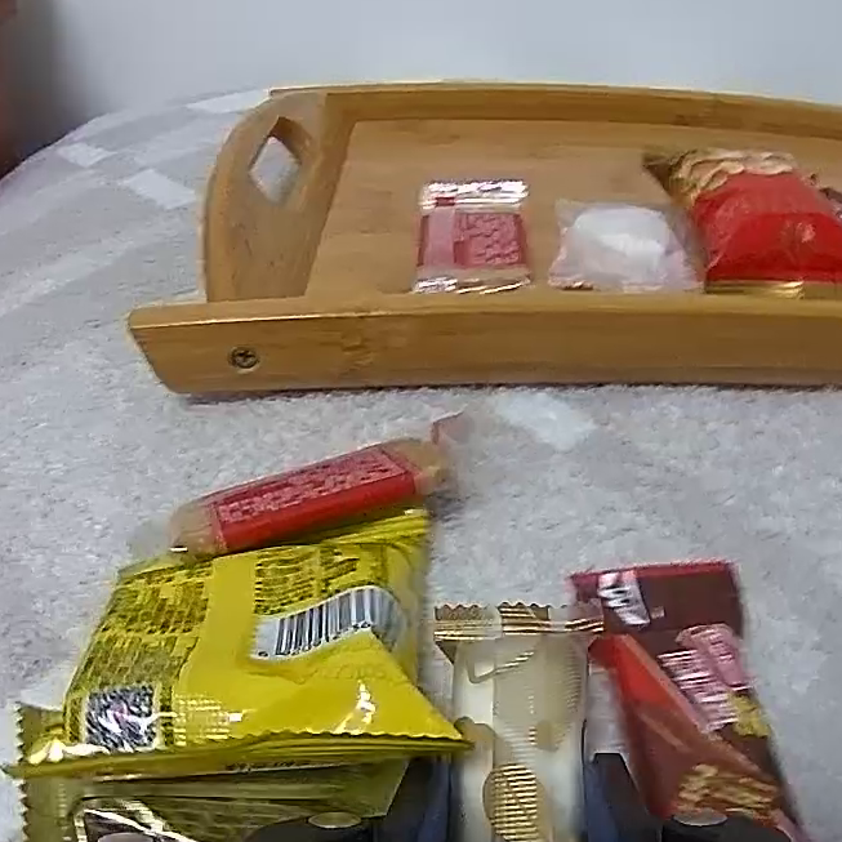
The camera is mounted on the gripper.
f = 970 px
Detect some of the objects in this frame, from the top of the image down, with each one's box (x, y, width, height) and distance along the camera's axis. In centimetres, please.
red snack bag: [413, 179, 118, 114]; 31.0 cm
red snack bag: [170, 424, 279, 133]; 22.2 cm
yellow snack packet: [6, 508, 459, 271]; 16.1 cm

